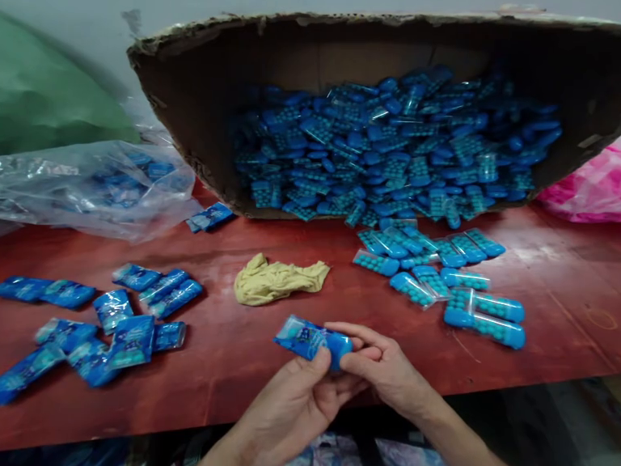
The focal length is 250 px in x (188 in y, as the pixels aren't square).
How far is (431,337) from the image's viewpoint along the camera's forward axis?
1.135ft

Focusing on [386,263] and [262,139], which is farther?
[262,139]

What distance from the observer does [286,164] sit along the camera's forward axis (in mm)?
511

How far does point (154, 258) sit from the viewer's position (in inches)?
18.78

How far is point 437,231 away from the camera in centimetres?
45.5

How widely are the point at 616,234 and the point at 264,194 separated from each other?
681 mm

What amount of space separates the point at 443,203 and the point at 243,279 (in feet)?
1.263

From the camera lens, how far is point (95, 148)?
1.212 ft

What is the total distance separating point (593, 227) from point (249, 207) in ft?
2.204

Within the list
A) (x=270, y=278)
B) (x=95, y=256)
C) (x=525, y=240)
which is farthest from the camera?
(x=95, y=256)

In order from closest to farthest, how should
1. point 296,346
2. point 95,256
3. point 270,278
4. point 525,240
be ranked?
point 296,346 < point 270,278 < point 525,240 < point 95,256

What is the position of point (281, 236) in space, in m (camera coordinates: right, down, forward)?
(-0.052, 0.007, 0.485)

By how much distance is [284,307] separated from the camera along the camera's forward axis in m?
0.393

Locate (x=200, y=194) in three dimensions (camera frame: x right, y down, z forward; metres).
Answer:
(-0.244, -0.116, 0.584)

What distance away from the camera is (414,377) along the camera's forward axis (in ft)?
0.844

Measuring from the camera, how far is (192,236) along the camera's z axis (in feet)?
1.640

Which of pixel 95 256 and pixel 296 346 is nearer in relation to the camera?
pixel 296 346

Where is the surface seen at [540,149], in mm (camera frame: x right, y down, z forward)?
(389, -187, 376)

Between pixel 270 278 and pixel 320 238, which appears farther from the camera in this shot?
pixel 320 238

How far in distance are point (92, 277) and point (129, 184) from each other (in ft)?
0.774

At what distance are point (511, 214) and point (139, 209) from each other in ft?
2.422

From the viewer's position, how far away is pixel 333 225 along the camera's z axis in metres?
0.485

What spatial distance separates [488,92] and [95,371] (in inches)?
32.01
